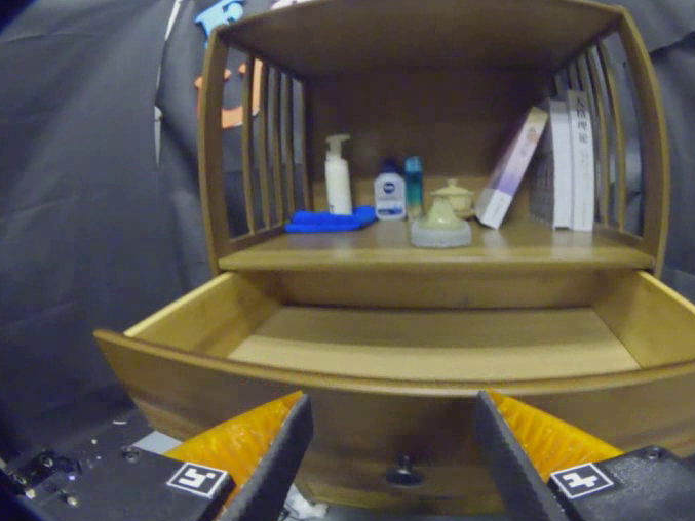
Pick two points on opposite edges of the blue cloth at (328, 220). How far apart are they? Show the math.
Physical span ~ 16.4 cm
Edge pixels: (286, 224), (375, 216)
Apparent span = sqrt((375 - 286)**2 + (224 - 216)**2) = 89 px
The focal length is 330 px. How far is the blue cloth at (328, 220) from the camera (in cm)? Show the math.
Distance from the camera = focal length * physical span / apparent span = 330 * 16.4 / 89 = 60.8 cm
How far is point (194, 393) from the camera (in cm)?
16.9
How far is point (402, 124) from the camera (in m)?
0.622
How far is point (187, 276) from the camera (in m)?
1.081
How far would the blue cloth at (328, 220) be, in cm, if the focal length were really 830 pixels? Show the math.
Distance from the camera = focal length * physical span / apparent span = 830 * 16.4 / 89 = 152.9 cm
